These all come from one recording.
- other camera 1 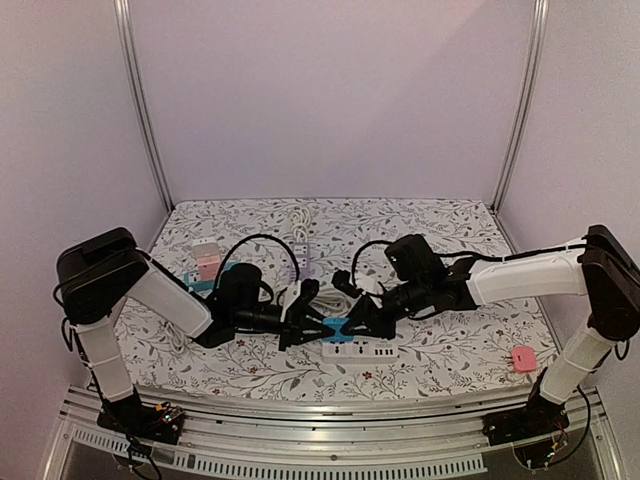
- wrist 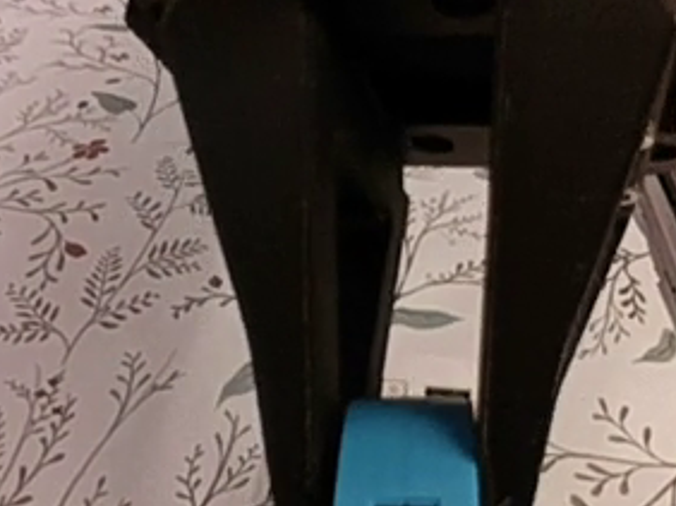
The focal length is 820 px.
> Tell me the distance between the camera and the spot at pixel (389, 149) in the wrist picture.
14 centimetres
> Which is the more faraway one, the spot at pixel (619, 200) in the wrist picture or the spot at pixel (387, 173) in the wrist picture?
The spot at pixel (387, 173) in the wrist picture
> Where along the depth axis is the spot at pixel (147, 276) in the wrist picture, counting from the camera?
30 centimetres
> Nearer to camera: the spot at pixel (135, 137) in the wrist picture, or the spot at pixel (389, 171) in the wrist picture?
The spot at pixel (389, 171) in the wrist picture
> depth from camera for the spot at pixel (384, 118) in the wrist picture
13 centimetres
